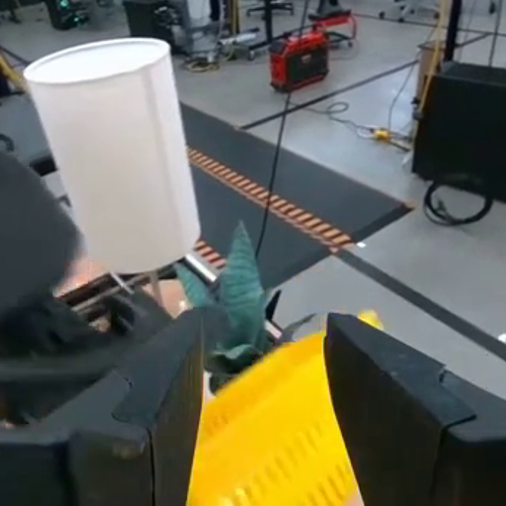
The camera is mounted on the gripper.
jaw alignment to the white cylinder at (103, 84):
13 cm left / 4 cm up
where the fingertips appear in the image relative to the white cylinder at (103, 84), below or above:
below
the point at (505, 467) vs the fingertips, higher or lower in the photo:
lower
